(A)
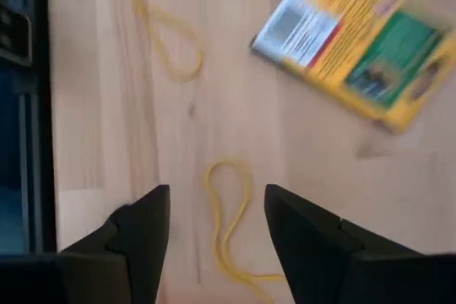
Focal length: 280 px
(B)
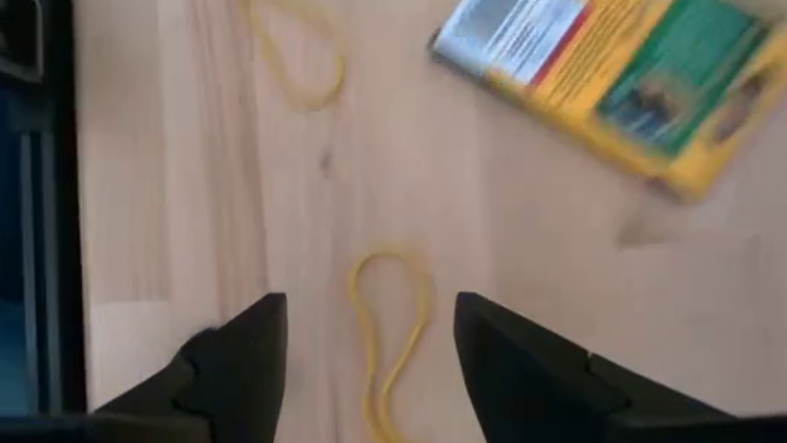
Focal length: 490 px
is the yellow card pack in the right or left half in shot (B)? right
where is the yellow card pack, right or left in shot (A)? right
